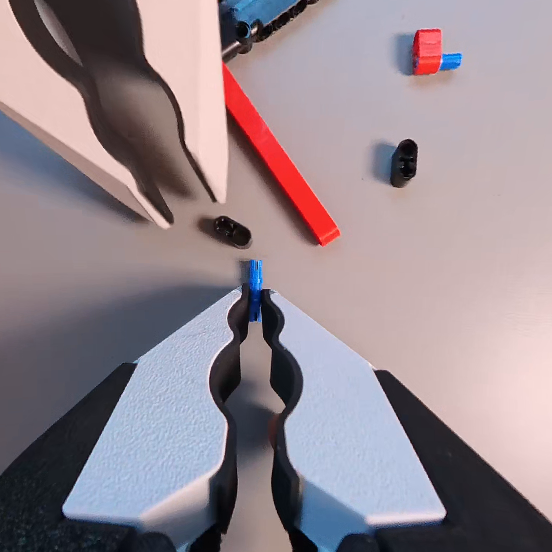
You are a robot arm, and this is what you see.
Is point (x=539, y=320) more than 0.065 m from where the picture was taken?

Yes.

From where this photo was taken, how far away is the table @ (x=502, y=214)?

Roughly 0.160 m from the viewpoint.

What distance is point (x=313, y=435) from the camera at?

I'd say 0.074 m.

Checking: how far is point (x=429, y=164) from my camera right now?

Point (x=429, y=164) sits about 0.163 m away.

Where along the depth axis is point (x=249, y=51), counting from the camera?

Looks like 0.170 m.

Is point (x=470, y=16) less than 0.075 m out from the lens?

No.

